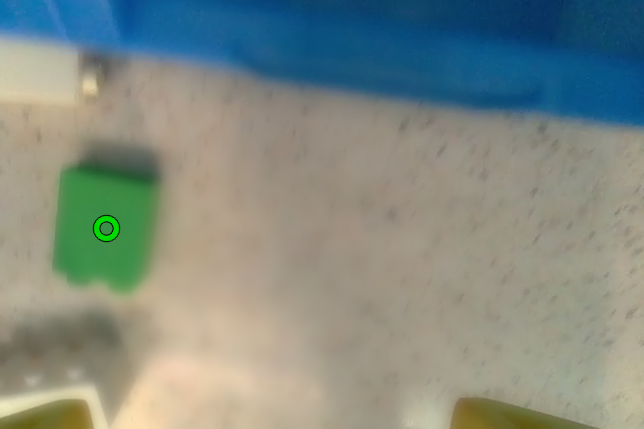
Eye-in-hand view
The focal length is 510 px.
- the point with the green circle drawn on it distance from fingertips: 0.107 meters
